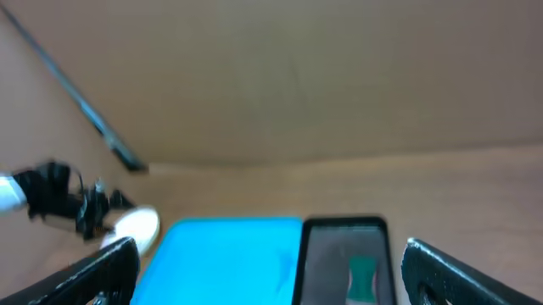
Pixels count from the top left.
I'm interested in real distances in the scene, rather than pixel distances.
The straight-line distance between the spot at x=320, y=28 and the spot at x=388, y=246 is 50.0 cm.
The distance from the camera to the spot at x=320, y=28 comes out to 61.1 cm.
In camera coordinates, the spot at x=388, y=246 has a depth of 58.5 cm.
In terms of distance to the camera, between the spot at x=233, y=201 and the spot at x=503, y=241 the larger belongs to the spot at x=233, y=201.
The spot at x=389, y=202 sits 67.6 cm from the camera.
In camera coordinates, the spot at x=325, y=171 has a depth of 83.3 cm.
